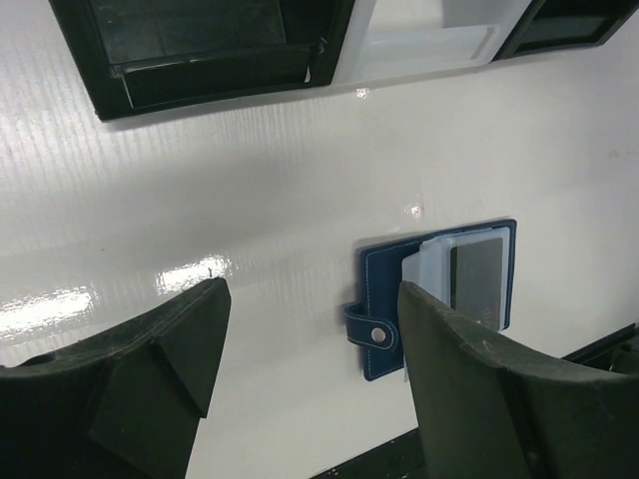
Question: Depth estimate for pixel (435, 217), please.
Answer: 30.6cm

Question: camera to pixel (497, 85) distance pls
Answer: 30.5cm

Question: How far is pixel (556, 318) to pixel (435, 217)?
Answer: 20.0cm

